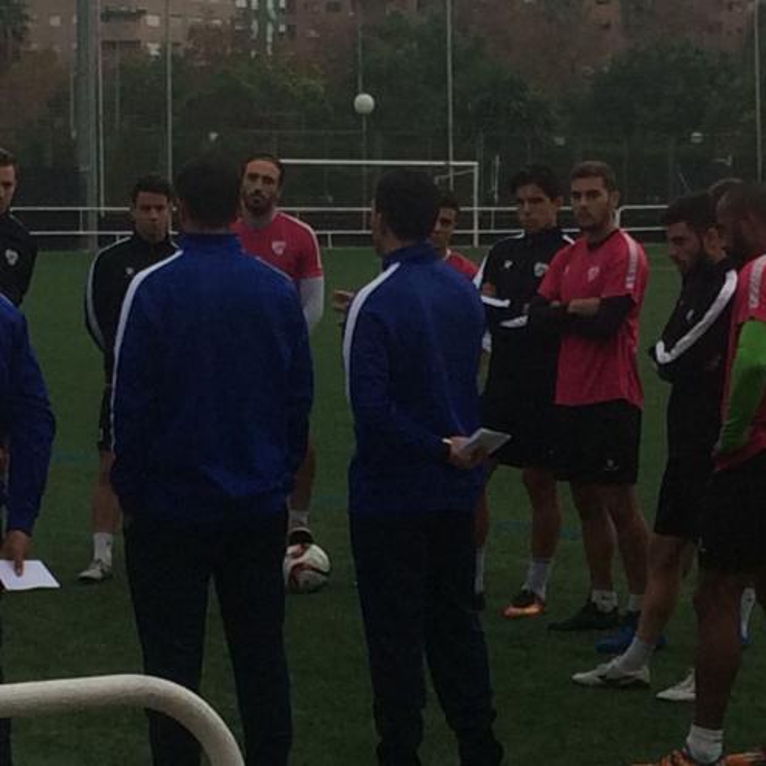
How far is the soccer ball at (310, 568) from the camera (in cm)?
1401.4
